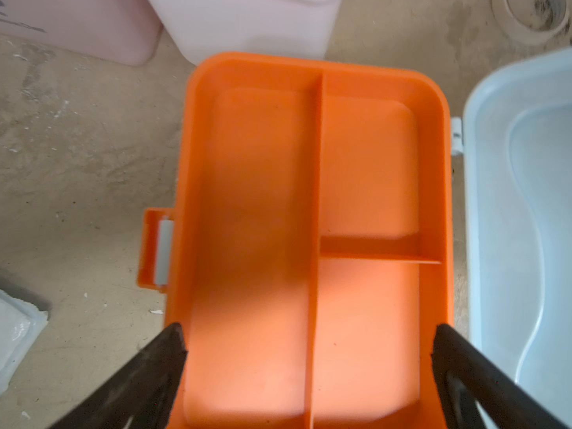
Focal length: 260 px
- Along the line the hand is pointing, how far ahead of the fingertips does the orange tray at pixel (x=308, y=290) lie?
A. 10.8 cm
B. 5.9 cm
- B. 5.9 cm
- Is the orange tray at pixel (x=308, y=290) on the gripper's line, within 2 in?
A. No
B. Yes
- B. Yes
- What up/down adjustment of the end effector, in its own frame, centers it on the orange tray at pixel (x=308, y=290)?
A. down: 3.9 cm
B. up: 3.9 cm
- A. down: 3.9 cm
